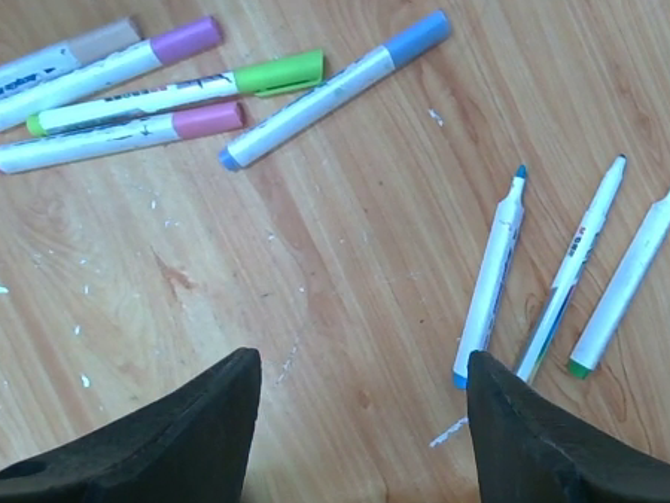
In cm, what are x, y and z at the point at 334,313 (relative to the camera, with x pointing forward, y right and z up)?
(28.8, 0.0, -3.1)

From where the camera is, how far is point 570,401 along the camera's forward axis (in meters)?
0.281

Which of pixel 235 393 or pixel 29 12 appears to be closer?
pixel 235 393

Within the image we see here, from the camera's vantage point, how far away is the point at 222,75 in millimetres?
276

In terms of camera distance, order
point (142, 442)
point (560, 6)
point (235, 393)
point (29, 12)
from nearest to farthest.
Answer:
point (142, 442)
point (235, 393)
point (560, 6)
point (29, 12)

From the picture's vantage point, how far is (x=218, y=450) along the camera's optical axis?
0.112 metres

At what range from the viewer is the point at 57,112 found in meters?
0.284

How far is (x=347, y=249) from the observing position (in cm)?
28.6

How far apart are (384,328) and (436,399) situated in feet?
0.149

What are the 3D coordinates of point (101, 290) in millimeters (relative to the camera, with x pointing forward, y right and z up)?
(297, -115, -20)

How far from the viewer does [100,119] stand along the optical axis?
28.3 cm

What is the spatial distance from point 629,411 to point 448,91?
0.185 metres

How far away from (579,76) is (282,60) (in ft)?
0.461

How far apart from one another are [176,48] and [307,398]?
0.177 m

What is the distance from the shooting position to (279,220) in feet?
0.943

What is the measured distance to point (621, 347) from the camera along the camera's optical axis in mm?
278

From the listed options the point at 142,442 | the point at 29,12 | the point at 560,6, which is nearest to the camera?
the point at 142,442

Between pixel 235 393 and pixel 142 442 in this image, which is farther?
pixel 235 393

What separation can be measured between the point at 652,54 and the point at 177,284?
0.255m

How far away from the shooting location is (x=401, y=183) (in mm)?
282

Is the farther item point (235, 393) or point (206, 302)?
point (206, 302)

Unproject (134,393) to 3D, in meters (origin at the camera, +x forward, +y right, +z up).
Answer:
(0.299, -0.101, -0.072)

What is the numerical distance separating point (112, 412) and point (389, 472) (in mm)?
145
